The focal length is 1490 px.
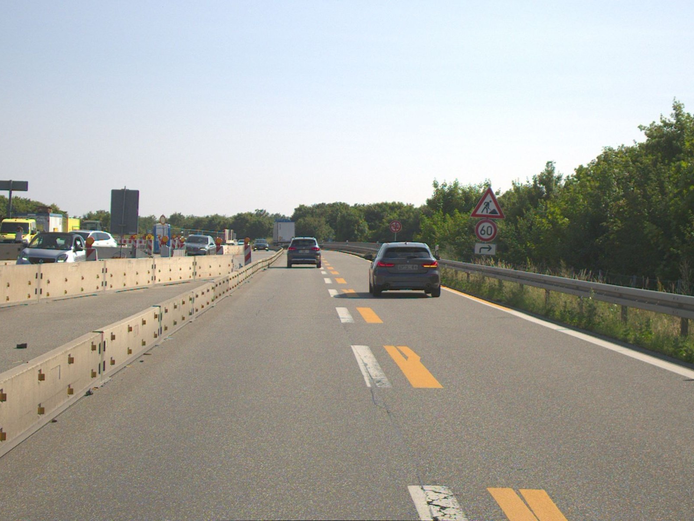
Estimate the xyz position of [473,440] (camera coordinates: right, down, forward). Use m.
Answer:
(0.94, 1.32, 11.06)

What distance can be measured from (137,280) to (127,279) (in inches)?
43.7

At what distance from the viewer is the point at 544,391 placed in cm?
1469

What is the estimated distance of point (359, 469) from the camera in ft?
31.4

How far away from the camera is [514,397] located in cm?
1420

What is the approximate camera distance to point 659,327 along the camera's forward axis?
21.9 meters

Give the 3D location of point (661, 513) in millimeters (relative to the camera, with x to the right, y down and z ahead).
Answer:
(1729, 1382, 8210)

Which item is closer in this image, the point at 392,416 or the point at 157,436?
the point at 157,436

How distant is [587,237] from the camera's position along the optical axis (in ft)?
156

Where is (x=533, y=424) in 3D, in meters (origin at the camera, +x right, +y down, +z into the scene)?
(1.52, 1.33, 12.17)

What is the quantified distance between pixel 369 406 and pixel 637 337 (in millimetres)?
10158

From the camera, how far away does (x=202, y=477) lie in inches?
360

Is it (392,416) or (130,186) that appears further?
(130,186)

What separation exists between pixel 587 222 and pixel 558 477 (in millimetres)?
41272

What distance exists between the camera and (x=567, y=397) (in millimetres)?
14147

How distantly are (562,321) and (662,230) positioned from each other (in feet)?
35.9

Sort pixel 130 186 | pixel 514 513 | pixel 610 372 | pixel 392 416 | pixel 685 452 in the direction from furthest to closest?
pixel 130 186
pixel 610 372
pixel 392 416
pixel 685 452
pixel 514 513

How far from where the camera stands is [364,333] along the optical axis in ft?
76.2

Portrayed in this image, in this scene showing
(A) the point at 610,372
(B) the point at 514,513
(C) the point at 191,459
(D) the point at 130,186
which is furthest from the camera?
(D) the point at 130,186

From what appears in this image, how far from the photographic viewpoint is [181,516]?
7905mm

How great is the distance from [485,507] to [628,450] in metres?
2.81

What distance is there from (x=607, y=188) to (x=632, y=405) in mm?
35924

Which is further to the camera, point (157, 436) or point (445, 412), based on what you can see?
point (445, 412)
